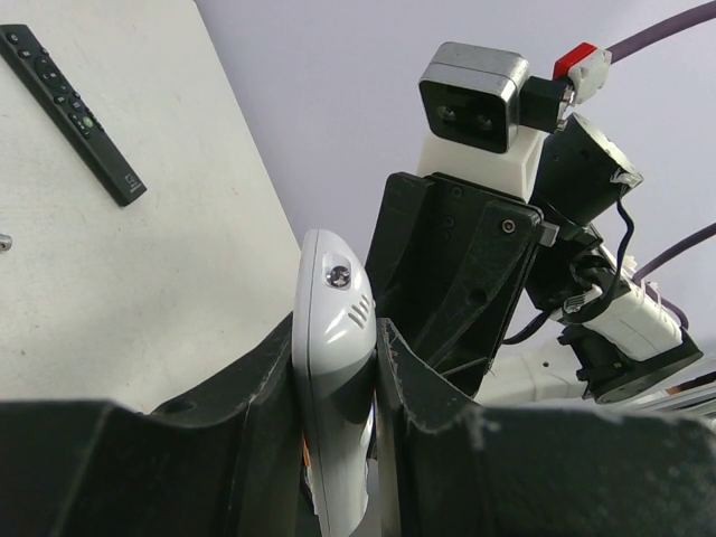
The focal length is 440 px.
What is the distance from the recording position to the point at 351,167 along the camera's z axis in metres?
0.819

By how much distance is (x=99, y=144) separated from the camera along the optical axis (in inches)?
14.54

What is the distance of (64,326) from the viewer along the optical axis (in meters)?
0.287

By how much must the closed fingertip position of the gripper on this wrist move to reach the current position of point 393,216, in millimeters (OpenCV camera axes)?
(23, -45, 65)

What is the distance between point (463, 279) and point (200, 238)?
1.229ft

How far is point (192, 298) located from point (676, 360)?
0.488 metres

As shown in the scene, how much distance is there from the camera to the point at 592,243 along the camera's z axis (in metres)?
0.286

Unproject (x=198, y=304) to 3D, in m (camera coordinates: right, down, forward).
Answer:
(-0.158, 0.032, 0.442)

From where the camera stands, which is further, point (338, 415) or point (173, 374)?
point (173, 374)

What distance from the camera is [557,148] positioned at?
24.8 cm

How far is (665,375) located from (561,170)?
0.332 metres

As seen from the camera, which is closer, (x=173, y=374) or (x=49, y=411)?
(x=49, y=411)

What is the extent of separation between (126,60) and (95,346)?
350mm

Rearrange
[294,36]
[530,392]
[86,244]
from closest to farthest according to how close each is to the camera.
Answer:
[86,244]
[530,392]
[294,36]

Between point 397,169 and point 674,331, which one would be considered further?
point 397,169

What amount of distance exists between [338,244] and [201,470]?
0.080 m

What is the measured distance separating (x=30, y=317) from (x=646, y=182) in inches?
33.71

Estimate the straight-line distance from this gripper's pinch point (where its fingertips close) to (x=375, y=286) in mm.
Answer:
64

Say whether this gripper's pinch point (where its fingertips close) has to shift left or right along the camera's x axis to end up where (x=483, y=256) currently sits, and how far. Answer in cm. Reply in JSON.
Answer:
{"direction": "right", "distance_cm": 6.2}

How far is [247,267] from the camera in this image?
0.585 m

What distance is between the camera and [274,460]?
0.087 metres

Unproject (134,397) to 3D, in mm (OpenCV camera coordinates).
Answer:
(-162, 91, 320)

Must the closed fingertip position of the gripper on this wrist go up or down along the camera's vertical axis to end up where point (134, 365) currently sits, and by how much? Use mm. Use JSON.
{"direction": "down", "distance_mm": 53}

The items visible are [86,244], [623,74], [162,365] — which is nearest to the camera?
[86,244]

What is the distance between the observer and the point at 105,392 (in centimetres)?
29.8

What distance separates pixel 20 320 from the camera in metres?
0.261

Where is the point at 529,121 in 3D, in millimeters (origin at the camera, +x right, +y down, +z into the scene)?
(75, -66, 190)
